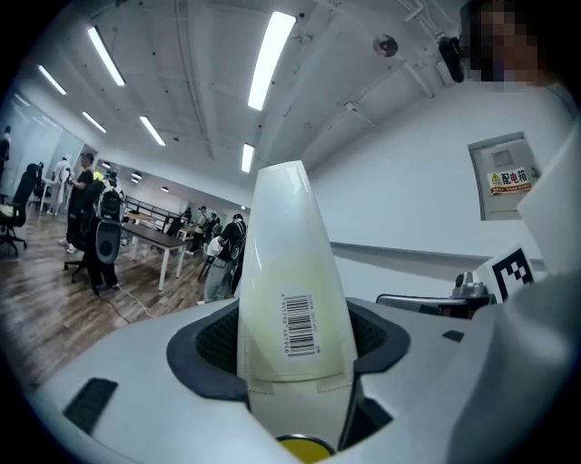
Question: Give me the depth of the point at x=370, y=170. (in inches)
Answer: Maybe 53.2 inches.

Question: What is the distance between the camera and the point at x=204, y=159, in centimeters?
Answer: Around 387.8 centimeters.

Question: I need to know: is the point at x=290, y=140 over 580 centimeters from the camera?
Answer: No.

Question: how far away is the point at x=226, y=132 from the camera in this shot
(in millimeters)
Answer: The depth is 2724 millimeters.

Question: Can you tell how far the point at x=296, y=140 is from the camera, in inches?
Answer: Maybe 98.9 inches.

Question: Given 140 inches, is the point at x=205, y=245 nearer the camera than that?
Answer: Yes.

